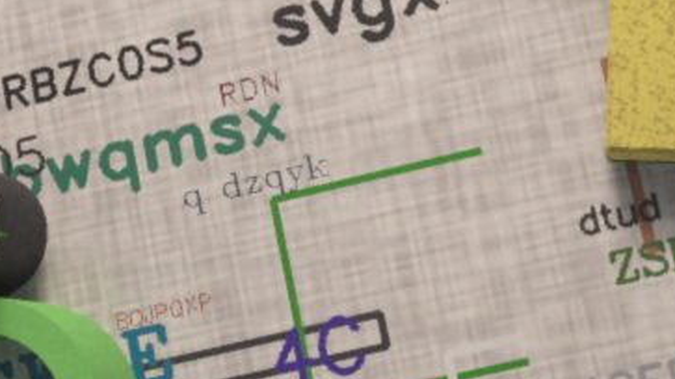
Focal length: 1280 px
the surface at <519, 43> camera depth: 571 mm
Euclidean distance the surface at <62, 368> to the surface at <519, 43>: 241 mm
the surface at <430, 78> z-depth: 577 mm
the surface at <462, 125> range from camera: 571 mm
the surface at <8, 262> distance from viewpoint: 574 mm
the surface at <413, 184> camera depth: 572 mm
the surface at <517, 307> distance to camera: 555 mm
